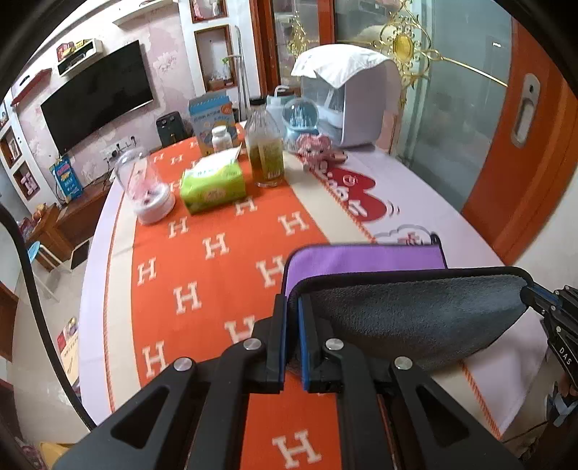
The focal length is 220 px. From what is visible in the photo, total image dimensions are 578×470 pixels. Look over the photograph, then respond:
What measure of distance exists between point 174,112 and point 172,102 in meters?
0.170

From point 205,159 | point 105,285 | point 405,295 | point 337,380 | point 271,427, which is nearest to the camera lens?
point 337,380

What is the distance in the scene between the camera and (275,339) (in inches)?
3.37

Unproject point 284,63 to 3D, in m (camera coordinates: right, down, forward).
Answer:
(-0.020, -1.156, 1.069)

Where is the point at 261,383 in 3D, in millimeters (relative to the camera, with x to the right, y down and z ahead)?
(-9, 48, 67)

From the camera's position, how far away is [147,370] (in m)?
0.247

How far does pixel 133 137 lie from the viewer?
1.521 meters

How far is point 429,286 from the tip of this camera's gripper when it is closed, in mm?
103

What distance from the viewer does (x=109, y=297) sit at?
12.89 inches

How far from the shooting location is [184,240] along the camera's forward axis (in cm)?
40.5

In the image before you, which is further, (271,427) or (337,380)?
(271,427)

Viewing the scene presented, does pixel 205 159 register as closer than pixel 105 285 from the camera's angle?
No

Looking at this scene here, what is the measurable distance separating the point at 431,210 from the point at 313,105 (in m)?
0.384

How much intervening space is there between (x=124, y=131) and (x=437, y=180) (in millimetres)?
2318

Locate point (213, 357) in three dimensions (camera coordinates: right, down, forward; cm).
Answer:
(-10.2, 15.4, 26.6)

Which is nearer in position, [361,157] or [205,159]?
[205,159]

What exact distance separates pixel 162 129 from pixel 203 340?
71.46 inches

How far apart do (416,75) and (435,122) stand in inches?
7.42

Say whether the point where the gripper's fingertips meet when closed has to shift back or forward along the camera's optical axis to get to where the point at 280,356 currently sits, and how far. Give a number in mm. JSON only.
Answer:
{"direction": "back", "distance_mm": 53}

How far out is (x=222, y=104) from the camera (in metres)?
0.512

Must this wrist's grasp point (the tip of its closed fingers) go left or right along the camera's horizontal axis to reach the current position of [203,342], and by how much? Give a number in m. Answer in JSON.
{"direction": "left", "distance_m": 0.120}

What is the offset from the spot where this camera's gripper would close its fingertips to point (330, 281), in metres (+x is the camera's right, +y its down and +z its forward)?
(0.026, -0.012, 0.001)

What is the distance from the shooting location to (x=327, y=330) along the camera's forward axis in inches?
3.69

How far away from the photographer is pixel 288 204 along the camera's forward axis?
44.6 cm

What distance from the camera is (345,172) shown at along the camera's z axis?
0.512 metres

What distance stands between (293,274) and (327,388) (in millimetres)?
269

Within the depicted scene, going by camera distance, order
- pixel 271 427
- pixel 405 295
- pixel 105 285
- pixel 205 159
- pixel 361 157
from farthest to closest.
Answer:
1. pixel 361 157
2. pixel 205 159
3. pixel 105 285
4. pixel 271 427
5. pixel 405 295
